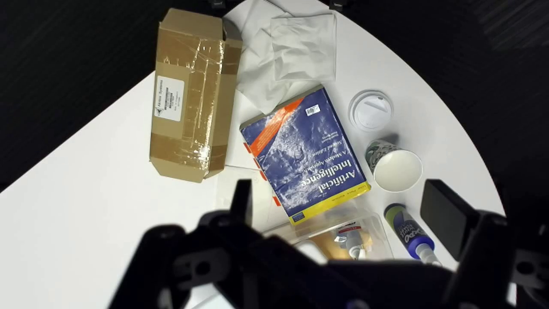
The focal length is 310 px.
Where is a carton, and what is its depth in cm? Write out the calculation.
Pixel: (193, 102)
Endpoints: (154, 91), (233, 102)
Apparent size = sqrt((233 - 154)^2 + (102 - 91)^2) = 80 px
Physical size: about 14.4 cm
Depth = focal length * physical size / apparent size = 310 * 14.4 / 80 = 55.8 cm
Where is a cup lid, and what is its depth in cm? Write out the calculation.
Pixel: (371, 110)
Endpoints: (349, 110), (392, 110)
Apparent size = 392 - 349 = 43 px
Physical size: about 8.6 cm
Depth = focal length * physical size / apparent size = 310 * 8.6 / 43 = 62.0 cm
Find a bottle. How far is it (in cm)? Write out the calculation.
Pixel: (407, 229)
Endpoints: (402, 244), (422, 228)
Apparent size = sqrt((422 - 402)^2 + (244 - 228)^2) = 26 px
Physical size: about 4.9 cm
Depth = focal length * physical size / apparent size = 310 * 4.9 / 26 = 58.4 cm
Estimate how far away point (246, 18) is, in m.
0.586
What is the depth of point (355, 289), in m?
0.075
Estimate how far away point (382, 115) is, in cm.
63.6
